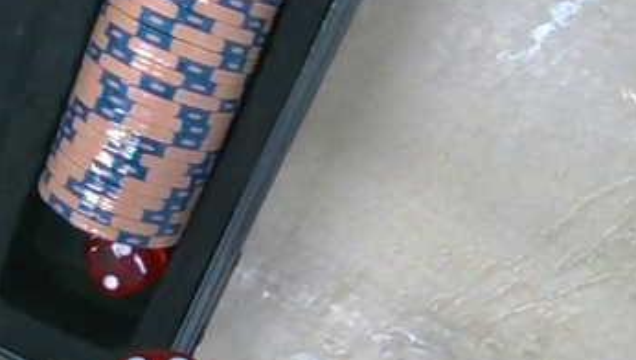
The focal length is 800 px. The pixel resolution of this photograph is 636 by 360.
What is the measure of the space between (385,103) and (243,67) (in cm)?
7.0

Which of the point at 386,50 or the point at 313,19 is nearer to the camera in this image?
the point at 313,19

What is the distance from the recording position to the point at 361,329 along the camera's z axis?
261 millimetres

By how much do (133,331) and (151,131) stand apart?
0.065 metres

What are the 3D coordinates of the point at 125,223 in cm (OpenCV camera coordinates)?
(-4.6, 1.0, 18.6)

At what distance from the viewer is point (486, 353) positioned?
0.261 meters

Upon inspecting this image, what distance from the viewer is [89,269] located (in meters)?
0.212

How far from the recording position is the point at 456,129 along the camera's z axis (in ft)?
0.809

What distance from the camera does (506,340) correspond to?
260 mm

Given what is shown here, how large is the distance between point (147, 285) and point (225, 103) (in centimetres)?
5.8

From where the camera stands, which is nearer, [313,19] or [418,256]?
[313,19]

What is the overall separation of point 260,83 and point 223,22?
0.074ft

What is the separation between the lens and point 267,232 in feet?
0.840

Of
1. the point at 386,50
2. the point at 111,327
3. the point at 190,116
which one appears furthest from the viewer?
the point at 386,50

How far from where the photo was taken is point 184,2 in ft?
0.567

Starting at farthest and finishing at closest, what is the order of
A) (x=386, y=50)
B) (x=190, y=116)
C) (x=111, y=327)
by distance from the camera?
(x=386, y=50) > (x=111, y=327) > (x=190, y=116)

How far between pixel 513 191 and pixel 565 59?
40 millimetres

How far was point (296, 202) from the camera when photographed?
25.3 cm

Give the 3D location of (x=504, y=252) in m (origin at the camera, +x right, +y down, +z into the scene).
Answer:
(0.054, 0.022, 0.254)

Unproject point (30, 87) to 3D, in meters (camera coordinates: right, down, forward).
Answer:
(-0.073, -0.024, 0.194)

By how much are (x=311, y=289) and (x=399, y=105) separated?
2.53 inches

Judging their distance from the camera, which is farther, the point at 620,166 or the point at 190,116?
the point at 620,166

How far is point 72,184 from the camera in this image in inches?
7.25
